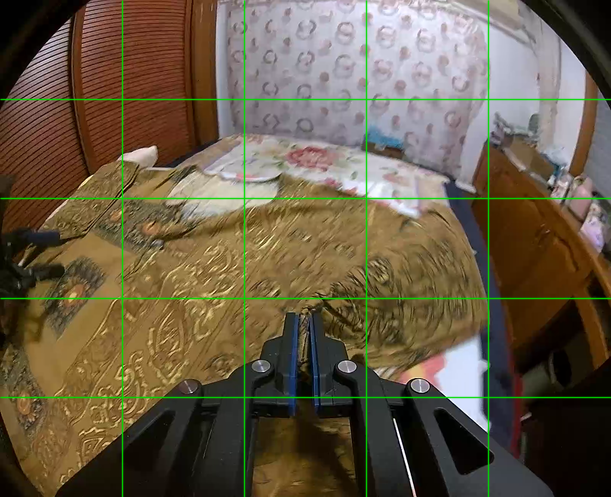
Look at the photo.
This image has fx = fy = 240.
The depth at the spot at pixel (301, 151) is 119.2 centimetres.
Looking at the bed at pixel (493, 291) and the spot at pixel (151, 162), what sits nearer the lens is the spot at pixel (151, 162).
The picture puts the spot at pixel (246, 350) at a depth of 16.2 centimetres.
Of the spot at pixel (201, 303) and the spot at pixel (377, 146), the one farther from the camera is the spot at pixel (377, 146).
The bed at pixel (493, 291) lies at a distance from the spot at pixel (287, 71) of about 200.8 centimetres.
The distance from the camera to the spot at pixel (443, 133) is 143.4 centimetres.
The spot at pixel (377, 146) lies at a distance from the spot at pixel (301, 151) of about 69.8 centimetres.
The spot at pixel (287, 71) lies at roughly 148.2 centimetres from the camera.
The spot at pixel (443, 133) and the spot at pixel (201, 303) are 198.8 centimetres apart.
